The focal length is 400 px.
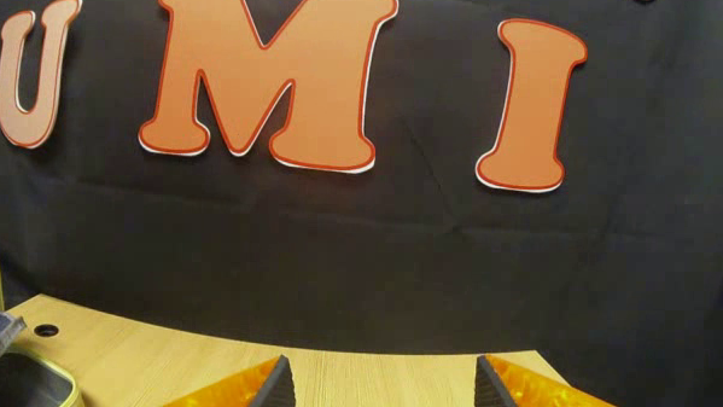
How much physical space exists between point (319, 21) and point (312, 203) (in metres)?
0.295

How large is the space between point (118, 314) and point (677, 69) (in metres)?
1.217

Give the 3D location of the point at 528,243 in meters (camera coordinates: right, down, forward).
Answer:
(0.272, 0.075, 0.593)

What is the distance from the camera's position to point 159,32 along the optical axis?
0.474 m

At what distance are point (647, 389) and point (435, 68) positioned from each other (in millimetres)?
990

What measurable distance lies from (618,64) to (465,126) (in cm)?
32.2

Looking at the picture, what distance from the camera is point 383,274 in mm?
602

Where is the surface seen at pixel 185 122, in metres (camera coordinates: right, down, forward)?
(-0.257, -0.131, 0.513)

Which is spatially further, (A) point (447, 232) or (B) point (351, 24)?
(A) point (447, 232)

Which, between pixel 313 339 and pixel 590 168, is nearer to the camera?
pixel 590 168

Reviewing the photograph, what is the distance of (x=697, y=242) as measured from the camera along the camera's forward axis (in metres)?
0.599

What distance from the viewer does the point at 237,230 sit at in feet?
1.871

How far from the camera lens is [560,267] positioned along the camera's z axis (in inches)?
24.05

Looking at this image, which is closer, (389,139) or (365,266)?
(389,139)

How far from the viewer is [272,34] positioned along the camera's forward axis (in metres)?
0.484

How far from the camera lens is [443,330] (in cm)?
64.4

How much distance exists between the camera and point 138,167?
0.533 metres
